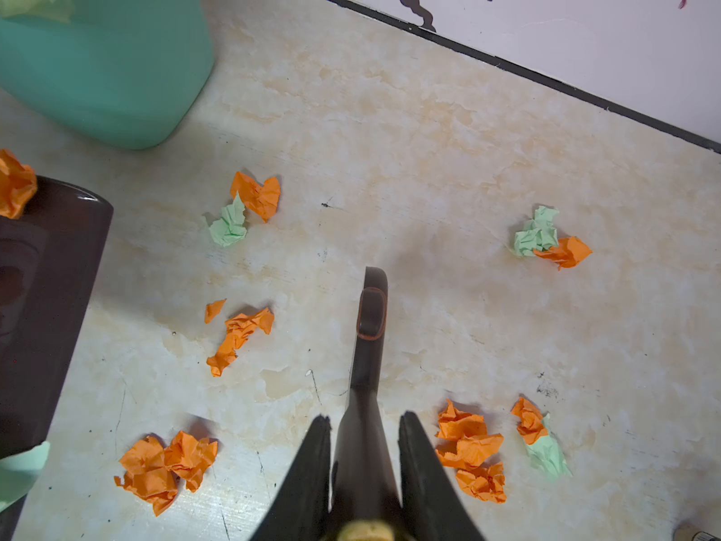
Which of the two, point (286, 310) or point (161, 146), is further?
point (161, 146)

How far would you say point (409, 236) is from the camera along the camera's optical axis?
1.218 ft

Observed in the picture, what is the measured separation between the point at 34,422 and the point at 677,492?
569 millimetres

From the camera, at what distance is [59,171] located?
339 millimetres

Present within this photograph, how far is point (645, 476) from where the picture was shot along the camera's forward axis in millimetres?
343

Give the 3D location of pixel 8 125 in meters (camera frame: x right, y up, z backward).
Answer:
(-0.400, 0.155, -0.343)

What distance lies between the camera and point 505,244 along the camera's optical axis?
38.4 centimetres

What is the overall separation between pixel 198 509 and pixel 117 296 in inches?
8.25

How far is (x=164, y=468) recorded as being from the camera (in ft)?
0.939

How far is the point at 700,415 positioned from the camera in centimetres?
36.5

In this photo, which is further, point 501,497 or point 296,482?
point 501,497

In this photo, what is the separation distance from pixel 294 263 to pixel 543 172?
0.358 m

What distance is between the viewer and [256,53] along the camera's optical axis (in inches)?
15.77

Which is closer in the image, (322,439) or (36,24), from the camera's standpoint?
(322,439)

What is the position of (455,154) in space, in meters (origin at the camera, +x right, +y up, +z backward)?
(0.129, 0.148, -0.404)

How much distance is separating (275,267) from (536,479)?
0.355 m

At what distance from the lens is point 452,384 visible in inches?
13.43

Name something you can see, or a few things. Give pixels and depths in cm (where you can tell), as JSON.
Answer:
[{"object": "dark brush", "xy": [371, 318]}, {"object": "pan", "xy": [35, 289], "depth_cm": 15.6}, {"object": "bin", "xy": [143, 77], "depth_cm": 28.7}]
